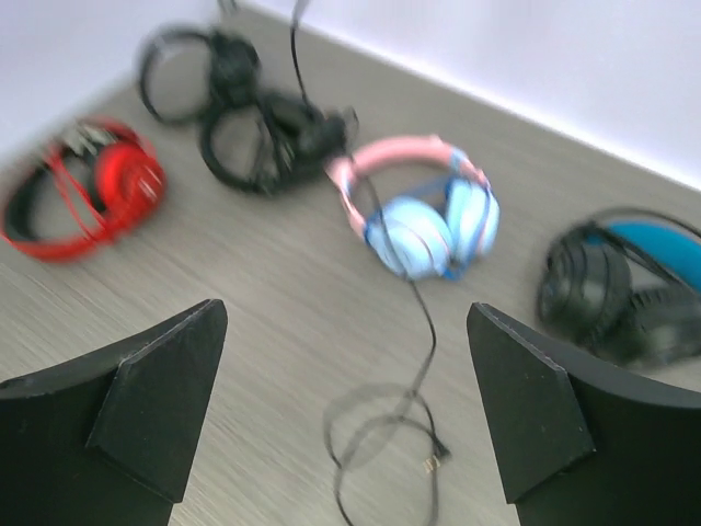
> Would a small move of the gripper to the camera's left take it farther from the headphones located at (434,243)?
Yes
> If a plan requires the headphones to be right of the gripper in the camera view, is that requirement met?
Yes
